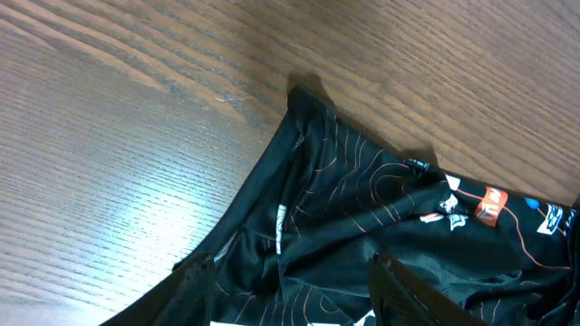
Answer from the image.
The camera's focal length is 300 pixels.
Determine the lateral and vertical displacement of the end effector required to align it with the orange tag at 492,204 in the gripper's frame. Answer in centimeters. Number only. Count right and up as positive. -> (19, -9)
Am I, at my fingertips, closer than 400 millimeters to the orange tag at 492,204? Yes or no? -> Yes.
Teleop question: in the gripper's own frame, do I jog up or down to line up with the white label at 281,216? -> down
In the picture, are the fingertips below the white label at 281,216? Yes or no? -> Yes.
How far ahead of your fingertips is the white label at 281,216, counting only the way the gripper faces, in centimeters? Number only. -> 12
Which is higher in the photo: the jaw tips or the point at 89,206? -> The point at 89,206.
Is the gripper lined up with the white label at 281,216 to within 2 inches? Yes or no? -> No.
